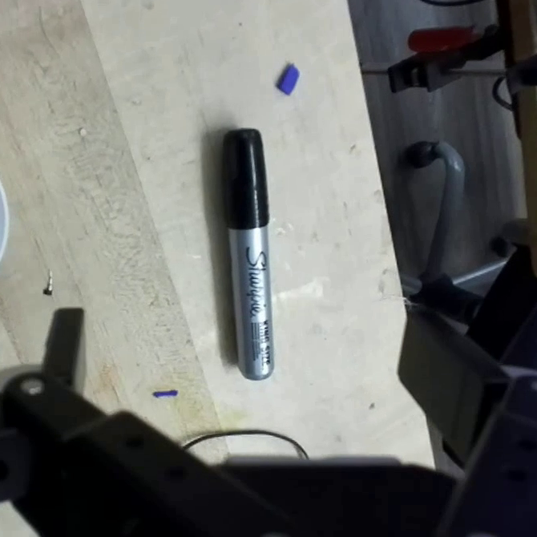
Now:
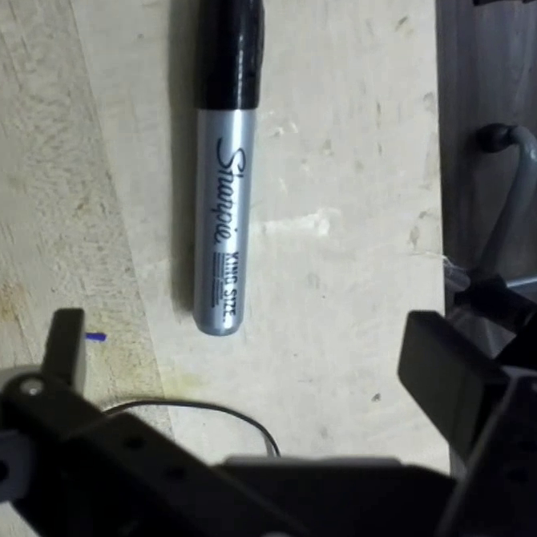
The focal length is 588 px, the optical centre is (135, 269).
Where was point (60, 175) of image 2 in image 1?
[137, 283]
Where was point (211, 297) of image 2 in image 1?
[252, 354]
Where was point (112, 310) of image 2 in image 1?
[180, 372]
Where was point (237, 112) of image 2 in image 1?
[257, 229]
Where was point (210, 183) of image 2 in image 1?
[243, 277]
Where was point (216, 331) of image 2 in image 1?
[256, 377]
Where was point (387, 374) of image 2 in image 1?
[378, 387]
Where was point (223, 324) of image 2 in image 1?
[261, 371]
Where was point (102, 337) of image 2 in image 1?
[175, 392]
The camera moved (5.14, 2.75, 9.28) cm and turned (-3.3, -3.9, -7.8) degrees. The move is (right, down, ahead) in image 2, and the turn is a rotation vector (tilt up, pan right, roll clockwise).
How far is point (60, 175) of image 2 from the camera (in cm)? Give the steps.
In image 1: (137, 283)
Lens distortion: small
With the camera's turn undone = (137, 283) rotated by (3.3, 3.9, 7.8) degrees = (177, 252)
Parallax in x = 177 − 60 = 117 px
Pixels from centre = 177 − 135 = 42 px
Depth = (focal length × move right − pixels from centre × move ahead) / parallax = (588 × 5.14 − 42 × 9.28) / 117 = (3022.32 − 389.76) / 117 = 2632.56 / 117 = 22.5 cm
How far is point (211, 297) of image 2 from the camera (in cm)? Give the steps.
In image 1: (252, 354)
Lens distortion: small
With the camera's turn undone = (252, 354) rotated by (3.3, 3.9, 7.8) degrees = (283, 339)
Parallax in x = 283 − 211 = 72 px
Pixels from centre = 283 − 135 = 148 px
Depth = (focal length × move right − pixels from centre × move ahead) / parallax = (588 × 5.14 − 148 × 9.28) / 72 = (3022.32 − 1373.44) / 72 = 1648.88 / 72 = 22.9 cm
